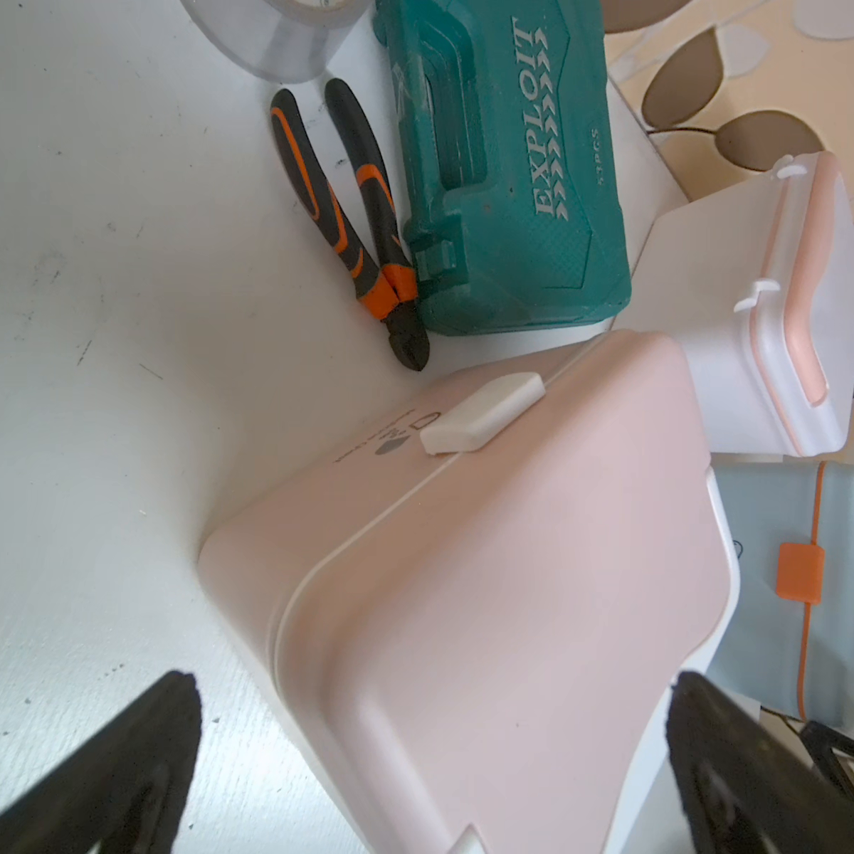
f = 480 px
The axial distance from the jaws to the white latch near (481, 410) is 9.5 centimetres.
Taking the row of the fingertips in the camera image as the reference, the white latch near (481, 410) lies above it.
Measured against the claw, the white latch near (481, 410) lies right.
